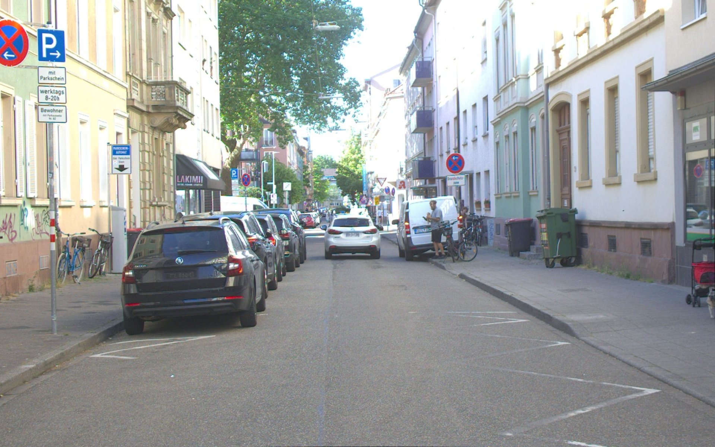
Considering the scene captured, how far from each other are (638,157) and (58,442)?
1763 cm

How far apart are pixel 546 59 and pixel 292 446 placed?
29.1 metres

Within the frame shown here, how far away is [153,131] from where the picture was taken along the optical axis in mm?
38757

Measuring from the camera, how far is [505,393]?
1083 cm

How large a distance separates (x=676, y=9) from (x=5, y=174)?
11.8 m

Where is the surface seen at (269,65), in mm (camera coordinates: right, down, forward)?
(-5313, -9518, 79540)

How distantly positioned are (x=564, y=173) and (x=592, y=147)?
12.1 feet

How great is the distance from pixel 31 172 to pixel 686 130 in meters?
11.9

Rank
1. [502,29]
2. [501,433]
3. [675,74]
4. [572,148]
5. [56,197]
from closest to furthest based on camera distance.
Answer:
[501,433], [675,74], [56,197], [572,148], [502,29]

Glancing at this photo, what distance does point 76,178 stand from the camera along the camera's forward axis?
28539mm

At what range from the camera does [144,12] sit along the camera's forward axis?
1506 inches

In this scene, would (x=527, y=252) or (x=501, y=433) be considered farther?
(x=527, y=252)

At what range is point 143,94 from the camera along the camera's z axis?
3713 cm

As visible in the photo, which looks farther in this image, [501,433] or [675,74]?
[675,74]

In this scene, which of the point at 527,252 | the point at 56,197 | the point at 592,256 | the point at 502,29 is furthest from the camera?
the point at 502,29

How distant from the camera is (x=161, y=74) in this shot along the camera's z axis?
4029 cm

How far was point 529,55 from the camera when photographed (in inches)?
1483

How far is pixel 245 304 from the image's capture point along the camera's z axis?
53.2 feet

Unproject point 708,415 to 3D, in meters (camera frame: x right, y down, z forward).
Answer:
(2.67, 1.47, 9.63)

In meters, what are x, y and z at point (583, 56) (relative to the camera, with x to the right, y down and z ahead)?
(5.39, -3.82, 30.10)

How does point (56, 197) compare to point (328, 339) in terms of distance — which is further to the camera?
point (56, 197)

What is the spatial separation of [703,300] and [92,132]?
1723 centimetres

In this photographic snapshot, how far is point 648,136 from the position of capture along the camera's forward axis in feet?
78.2
